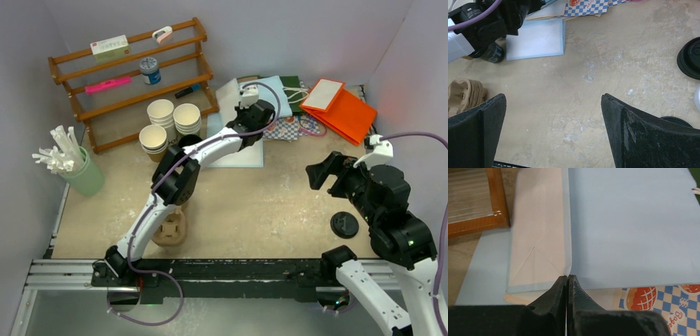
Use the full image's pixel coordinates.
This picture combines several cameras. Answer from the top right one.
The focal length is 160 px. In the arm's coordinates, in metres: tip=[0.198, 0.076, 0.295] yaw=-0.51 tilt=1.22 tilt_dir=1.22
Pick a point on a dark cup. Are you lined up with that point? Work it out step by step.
Dark cup: at (493, 53)
Spot straight below the gripper: (601, 116)
Gap right in the image ≈ -0.308 m
Gap up in the image ≈ 0.201 m
Image right, in the arm's axes = (cos(yaw), sin(yaw)) = (cos(-0.51), sin(-0.51)) = (0.873, -0.488)
Image up, in the arm's axes = (-sin(yaw), cos(yaw)) = (0.488, 0.873)
Move = gap right * image right + gap up * image up = -0.308 * (0.873, -0.488) + 0.201 * (0.488, 0.873) = (-0.171, 0.326) m
Goal = tip + move = (0.198, 0.076) + (-0.171, 0.326) = (0.027, 0.402) m
Distance to move = sqrt((-0.171)^2 + 0.326^2) = 0.368 m
Lined up (within 0.02 m)? 0.368 >= 0.02, so no
